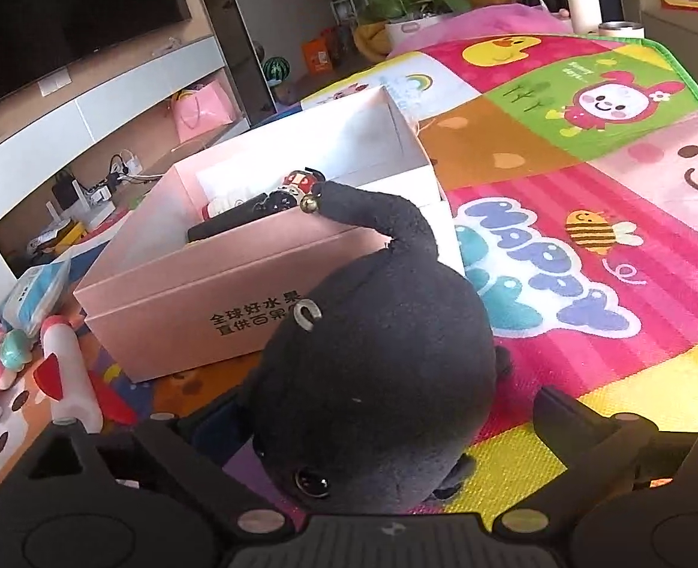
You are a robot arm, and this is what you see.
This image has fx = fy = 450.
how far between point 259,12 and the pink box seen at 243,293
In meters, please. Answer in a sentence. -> That's roughly 3.833 meters.
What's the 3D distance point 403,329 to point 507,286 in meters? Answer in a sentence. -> The distance is about 0.116 meters.
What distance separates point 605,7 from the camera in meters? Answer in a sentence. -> The camera is 1.524 meters from point 605,7.
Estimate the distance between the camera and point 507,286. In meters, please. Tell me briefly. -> 0.206 meters from the camera.
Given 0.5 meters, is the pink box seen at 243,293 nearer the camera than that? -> Yes
